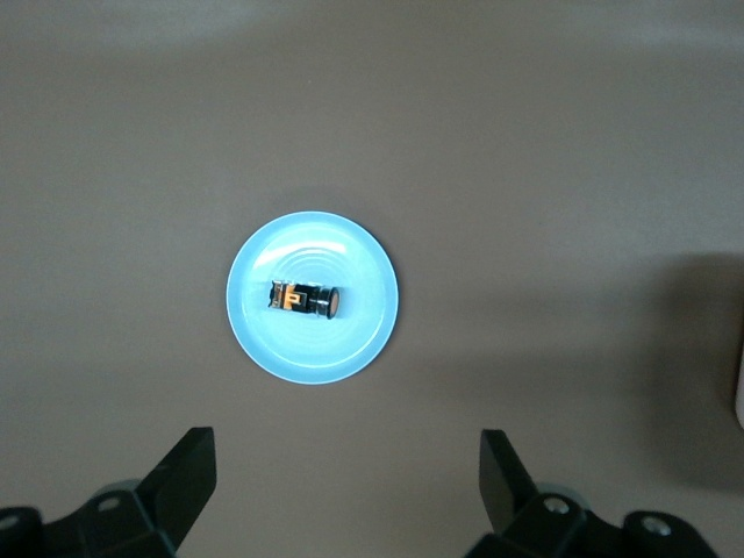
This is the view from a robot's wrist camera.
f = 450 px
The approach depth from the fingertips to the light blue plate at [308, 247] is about 33.4 cm.
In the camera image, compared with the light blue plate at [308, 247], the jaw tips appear lower.
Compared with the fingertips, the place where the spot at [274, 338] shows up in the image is higher.
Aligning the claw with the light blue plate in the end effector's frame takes 6.3 cm to the left and 7.3 cm up.
